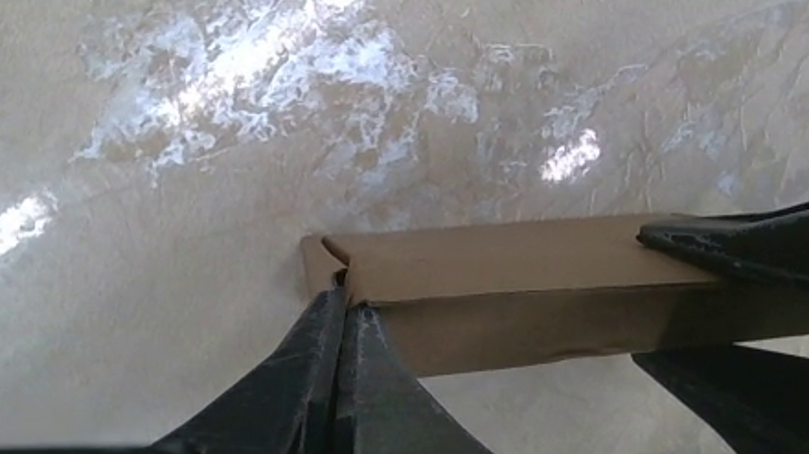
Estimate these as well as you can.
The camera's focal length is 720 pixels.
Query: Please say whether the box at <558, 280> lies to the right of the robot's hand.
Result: yes
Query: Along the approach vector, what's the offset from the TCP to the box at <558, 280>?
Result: 1 cm more.
